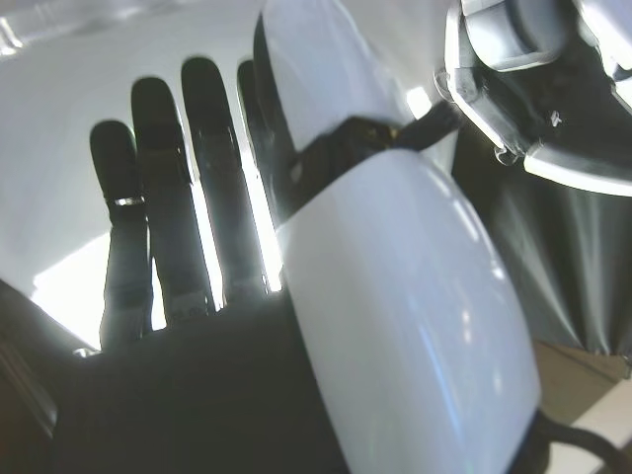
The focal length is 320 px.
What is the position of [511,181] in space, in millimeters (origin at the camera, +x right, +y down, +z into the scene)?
(317, -120, 506)

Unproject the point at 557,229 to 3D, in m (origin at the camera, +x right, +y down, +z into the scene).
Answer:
(0.421, -0.044, 0.536)

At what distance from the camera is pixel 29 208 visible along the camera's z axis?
0.212 metres

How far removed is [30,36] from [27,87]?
0.033 m

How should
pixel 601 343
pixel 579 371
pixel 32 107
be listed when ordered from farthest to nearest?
1. pixel 579 371
2. pixel 601 343
3. pixel 32 107

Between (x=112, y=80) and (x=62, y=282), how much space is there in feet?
0.512

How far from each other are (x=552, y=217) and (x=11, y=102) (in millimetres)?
698

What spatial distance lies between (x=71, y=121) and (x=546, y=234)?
665 mm

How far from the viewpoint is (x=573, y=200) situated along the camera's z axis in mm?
519

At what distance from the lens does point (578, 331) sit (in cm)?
55.4

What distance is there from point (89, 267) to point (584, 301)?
2.390 ft

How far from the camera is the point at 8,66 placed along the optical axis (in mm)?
189

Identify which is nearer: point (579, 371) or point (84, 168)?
point (84, 168)

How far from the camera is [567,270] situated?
1.800 feet

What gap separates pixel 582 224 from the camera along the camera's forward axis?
528mm

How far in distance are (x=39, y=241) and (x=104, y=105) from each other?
0.360 feet

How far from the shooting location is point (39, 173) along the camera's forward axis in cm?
21.0

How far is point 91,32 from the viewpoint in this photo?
205 millimetres

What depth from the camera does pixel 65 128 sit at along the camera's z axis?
211 millimetres

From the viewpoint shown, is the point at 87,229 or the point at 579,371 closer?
the point at 87,229

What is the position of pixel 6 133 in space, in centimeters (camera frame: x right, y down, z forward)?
(-20.9, -8.1, 19.6)

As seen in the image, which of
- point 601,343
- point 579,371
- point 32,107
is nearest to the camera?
point 32,107

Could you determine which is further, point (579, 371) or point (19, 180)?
point (579, 371)
